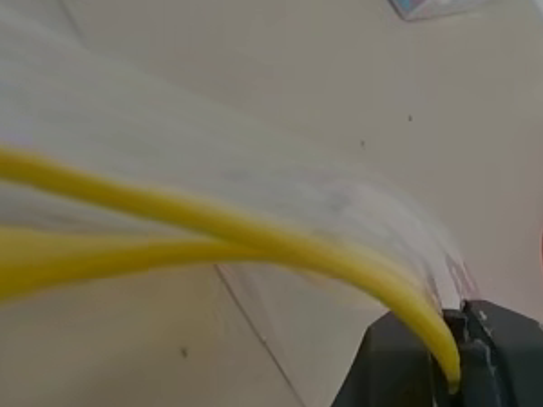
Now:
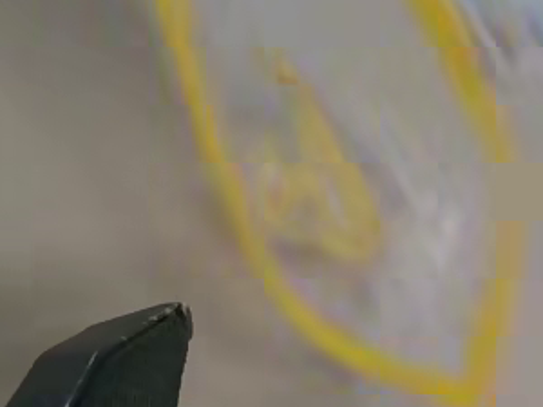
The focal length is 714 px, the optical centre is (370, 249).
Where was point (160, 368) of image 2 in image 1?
on the gripper
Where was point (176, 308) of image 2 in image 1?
on the gripper
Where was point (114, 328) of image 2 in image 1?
on the gripper
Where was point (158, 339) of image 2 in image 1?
on the gripper
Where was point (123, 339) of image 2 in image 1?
on the gripper
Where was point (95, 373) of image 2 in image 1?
on the gripper
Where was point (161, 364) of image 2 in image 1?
on the gripper
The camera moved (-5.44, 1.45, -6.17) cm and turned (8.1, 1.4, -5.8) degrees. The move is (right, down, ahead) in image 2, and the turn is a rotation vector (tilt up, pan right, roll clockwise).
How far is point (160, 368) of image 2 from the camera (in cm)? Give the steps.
Match in image 1: it moves with the camera, so can't triangulate
Depth by eye ~ 9.0 cm
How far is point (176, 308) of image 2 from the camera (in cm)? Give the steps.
Match in image 1: it moves with the camera, so can't triangulate
Depth by eye ~ 9.8 cm
